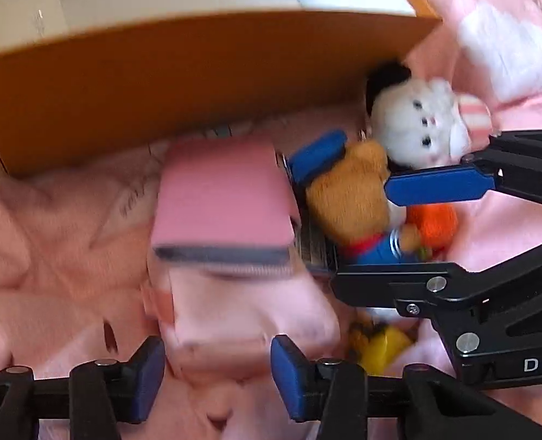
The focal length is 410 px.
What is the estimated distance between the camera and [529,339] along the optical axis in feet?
0.301

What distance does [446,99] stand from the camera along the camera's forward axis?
27.5 cm

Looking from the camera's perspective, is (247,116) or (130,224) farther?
(247,116)

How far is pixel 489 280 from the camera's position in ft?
0.363

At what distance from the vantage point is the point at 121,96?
19.2 centimetres

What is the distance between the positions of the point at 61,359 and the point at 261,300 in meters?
0.101

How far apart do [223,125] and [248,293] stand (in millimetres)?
134

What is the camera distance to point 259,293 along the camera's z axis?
20.1cm

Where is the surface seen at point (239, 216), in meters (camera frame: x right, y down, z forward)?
(-0.016, -0.002, 0.210)

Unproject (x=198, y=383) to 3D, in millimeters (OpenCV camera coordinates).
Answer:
(-32, 74, 171)

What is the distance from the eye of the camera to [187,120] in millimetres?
251

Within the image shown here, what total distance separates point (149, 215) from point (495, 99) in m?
0.331

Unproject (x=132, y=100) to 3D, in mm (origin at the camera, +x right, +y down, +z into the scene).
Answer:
(-72, -65, 200)

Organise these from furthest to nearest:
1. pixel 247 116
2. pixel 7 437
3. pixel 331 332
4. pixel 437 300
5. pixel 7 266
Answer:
pixel 247 116 > pixel 331 332 > pixel 7 266 > pixel 437 300 > pixel 7 437

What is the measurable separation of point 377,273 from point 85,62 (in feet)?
0.491

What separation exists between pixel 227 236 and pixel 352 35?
14.9 centimetres

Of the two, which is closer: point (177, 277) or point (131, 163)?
point (177, 277)

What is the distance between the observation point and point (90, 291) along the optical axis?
0.204 m

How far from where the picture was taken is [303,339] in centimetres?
19.2

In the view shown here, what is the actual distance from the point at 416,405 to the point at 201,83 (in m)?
0.195

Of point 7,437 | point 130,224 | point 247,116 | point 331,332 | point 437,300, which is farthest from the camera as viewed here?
point 247,116

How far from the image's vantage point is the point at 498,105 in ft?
1.118

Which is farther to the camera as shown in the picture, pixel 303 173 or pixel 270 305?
pixel 303 173
